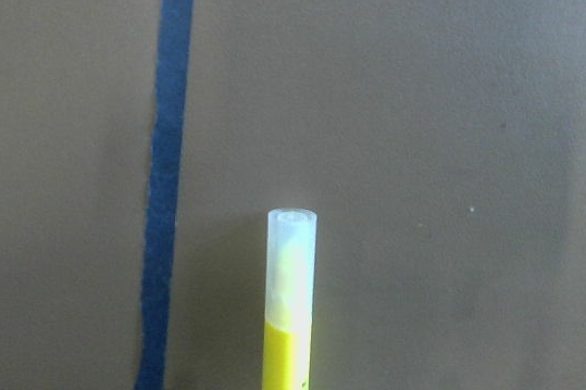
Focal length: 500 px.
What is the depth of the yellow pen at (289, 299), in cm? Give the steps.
Physical span: about 1.5 cm
Opposite edges: (265, 298), (310, 300)
Apparent span = sqrt((310 - 265)^2 + (300 - 298)^2) = 45 px
Distance from the camera = focal length * physical span / apparent span = 500 * 1.5 / 45 = 16.7 cm
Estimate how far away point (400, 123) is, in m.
0.166
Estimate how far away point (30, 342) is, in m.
0.174
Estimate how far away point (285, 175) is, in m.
0.167
